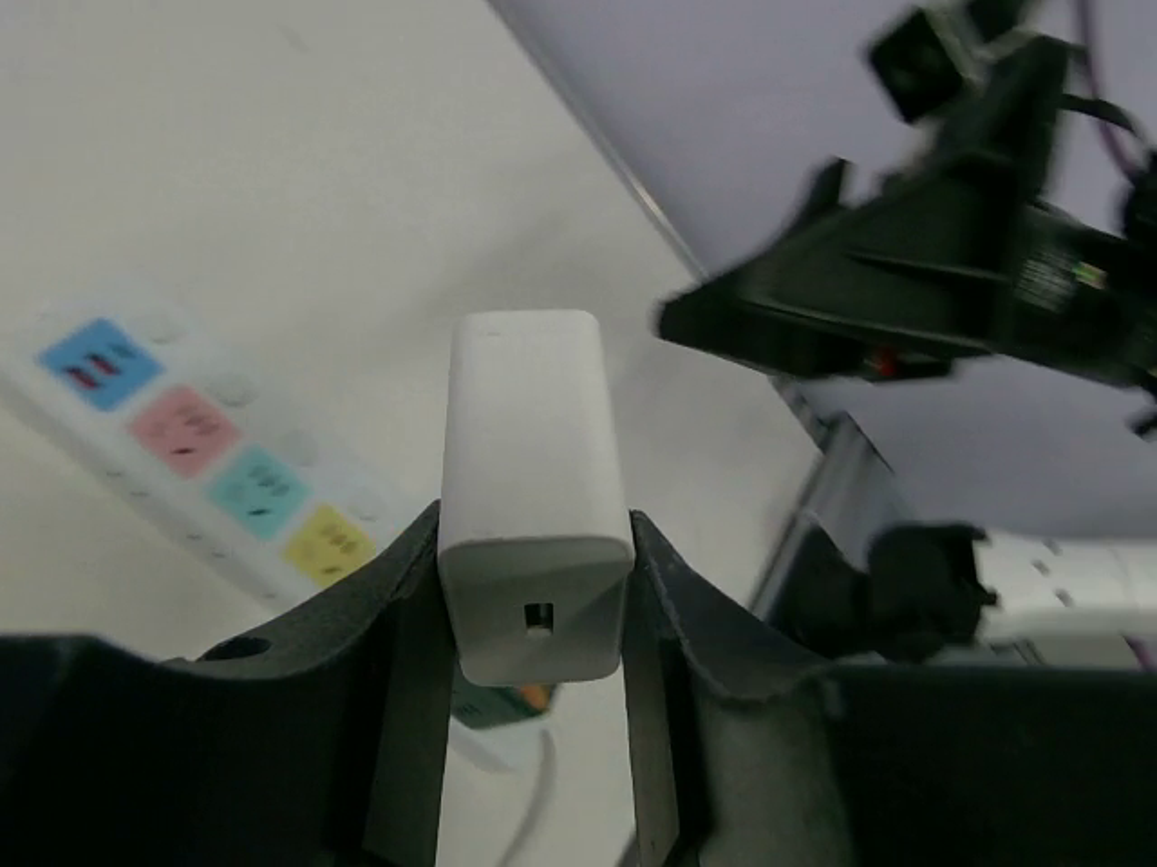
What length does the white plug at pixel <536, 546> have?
Probably 73mm.

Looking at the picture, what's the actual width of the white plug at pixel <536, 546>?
30mm or so.

